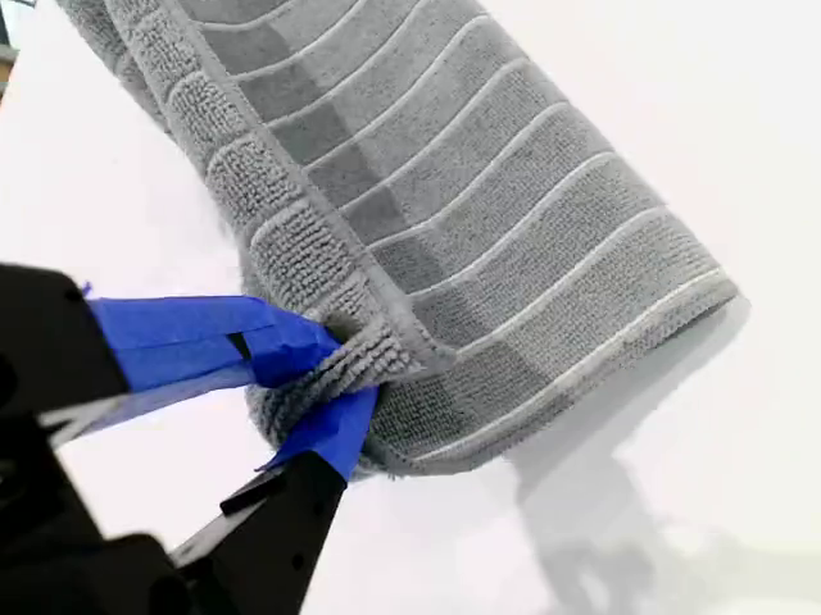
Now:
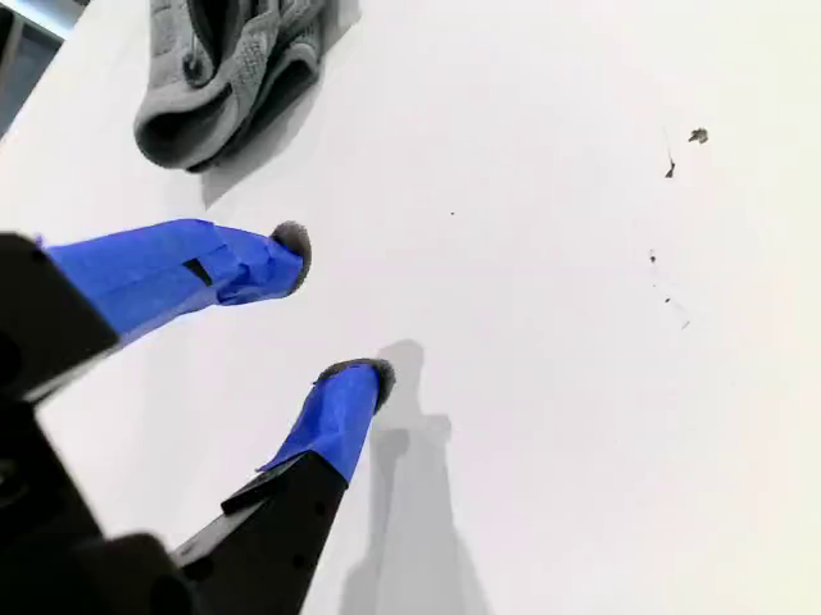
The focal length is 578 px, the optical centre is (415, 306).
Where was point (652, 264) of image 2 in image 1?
out of view
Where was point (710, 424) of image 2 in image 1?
out of view
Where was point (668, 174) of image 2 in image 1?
out of view
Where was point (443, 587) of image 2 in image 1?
out of view
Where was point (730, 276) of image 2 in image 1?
out of view
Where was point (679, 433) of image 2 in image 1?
out of view
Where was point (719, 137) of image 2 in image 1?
out of view
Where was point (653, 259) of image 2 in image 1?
out of view
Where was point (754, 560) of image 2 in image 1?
out of view
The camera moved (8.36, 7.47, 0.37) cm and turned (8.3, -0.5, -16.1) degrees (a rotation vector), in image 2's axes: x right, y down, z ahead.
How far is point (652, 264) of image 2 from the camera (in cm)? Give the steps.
Same point in image 1: out of view, so can't triangulate
Estimated depth ~ 11.4 cm
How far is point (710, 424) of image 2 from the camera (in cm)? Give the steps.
Same point in image 1: out of view, so can't triangulate
Estimated depth ~ 9.9 cm
